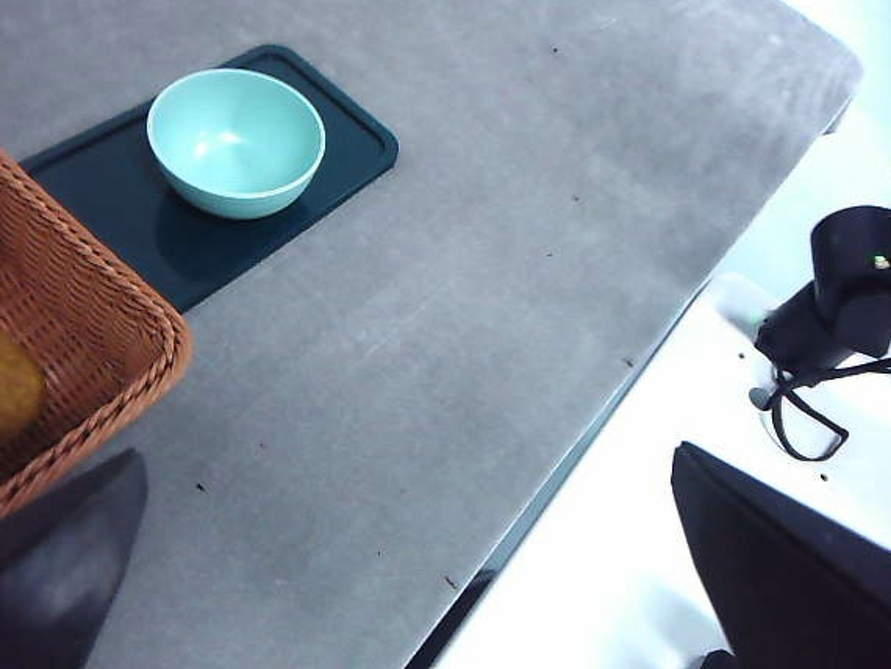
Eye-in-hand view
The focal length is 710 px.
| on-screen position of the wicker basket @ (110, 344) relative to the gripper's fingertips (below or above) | above |
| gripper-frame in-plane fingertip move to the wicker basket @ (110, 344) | 18 cm left, then 11 cm down |
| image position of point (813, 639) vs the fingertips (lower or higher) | lower |
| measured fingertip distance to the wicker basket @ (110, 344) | 36 cm |
